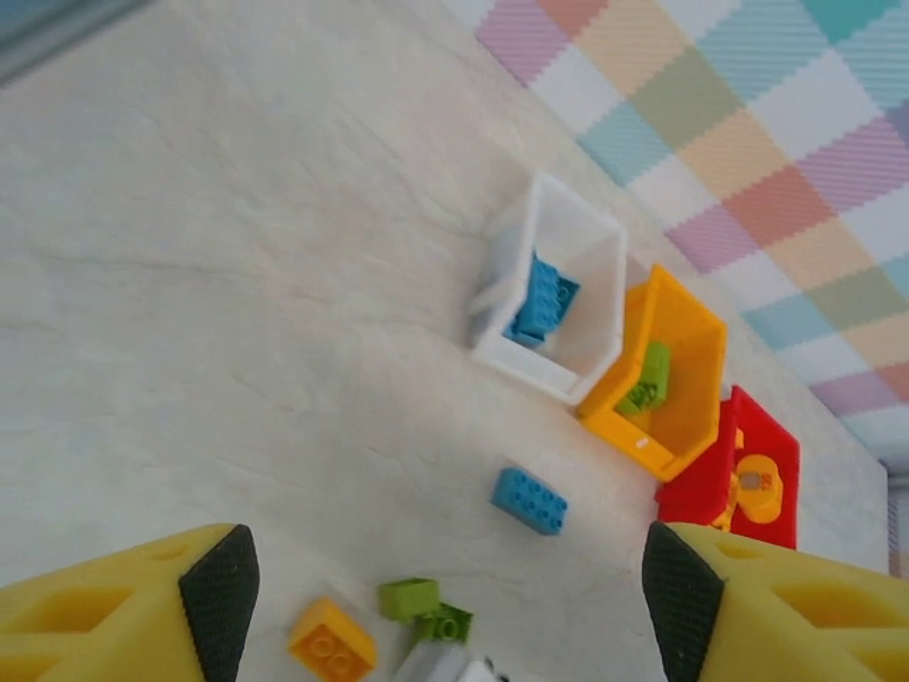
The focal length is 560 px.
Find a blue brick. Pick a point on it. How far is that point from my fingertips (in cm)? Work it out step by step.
Where the fingertips would meet: pixel (451, 553), depth ≈ 9.3 cm
Blue brick: pixel (529, 500), depth ≈ 46.0 cm
Forward = object depth - fingertip depth = 46.0 - 9.3 = 36.7 cm
Right of the fingertips ≈ 6.7 cm
Down from the fingertips ≈ 9.5 cm
Distance = sqrt(forward^2 + right^2 + down^2) = sqrt(36.7^2 + 6.7^2 + 9.5^2) = 38.5 cm
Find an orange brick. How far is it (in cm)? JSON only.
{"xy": [334, 644], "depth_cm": 34.3}
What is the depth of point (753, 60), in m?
0.547
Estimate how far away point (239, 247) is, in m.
0.415
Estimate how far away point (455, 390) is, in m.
0.481
